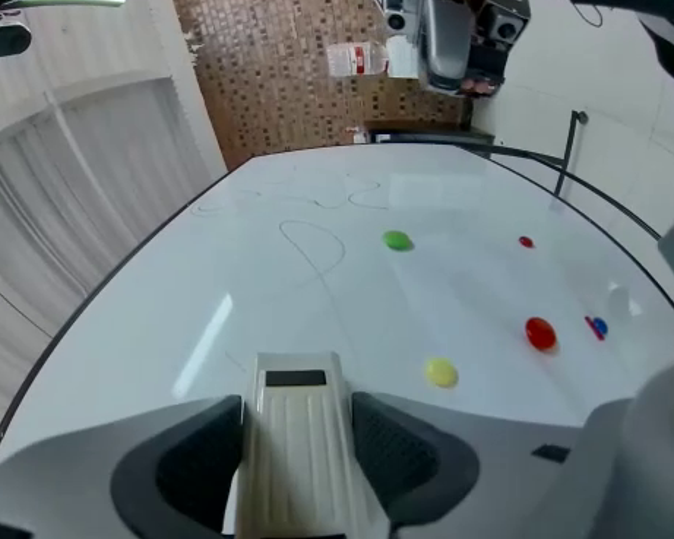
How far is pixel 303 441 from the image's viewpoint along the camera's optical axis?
3.64 inches

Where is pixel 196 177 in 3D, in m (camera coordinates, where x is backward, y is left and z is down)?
(-2.116, 1.567, -1.097)

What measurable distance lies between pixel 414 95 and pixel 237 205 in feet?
7.439

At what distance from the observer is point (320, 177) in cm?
51.5

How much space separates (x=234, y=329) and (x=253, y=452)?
0.124 meters

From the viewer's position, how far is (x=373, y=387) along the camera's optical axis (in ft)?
0.480

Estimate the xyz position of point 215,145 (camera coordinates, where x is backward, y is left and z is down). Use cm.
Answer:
(-192.0, 121.3, -133.3)

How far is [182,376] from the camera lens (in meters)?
0.148

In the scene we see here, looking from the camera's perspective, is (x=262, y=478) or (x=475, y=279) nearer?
(x=262, y=478)

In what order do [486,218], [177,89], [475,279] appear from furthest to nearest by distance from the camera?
[177,89] > [486,218] > [475,279]

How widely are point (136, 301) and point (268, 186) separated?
38.7cm

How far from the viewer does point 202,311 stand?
0.674 ft

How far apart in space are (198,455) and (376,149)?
899mm

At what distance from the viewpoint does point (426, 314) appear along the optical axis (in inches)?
7.67

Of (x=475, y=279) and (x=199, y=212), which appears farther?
(x=199, y=212)

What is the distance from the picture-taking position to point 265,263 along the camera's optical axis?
0.866 ft

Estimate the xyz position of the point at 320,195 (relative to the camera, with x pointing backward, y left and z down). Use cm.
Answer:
(-42.0, 2.9, -14.6)

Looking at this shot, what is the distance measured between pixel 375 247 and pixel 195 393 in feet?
0.807

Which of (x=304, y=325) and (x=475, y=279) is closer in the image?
(x=304, y=325)

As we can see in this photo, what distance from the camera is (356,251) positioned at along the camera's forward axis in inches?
10.69

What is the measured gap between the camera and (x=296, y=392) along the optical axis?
0.351 ft

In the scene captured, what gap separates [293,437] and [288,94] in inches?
93.55

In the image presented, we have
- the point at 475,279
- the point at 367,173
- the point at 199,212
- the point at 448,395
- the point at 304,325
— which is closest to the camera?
the point at 448,395
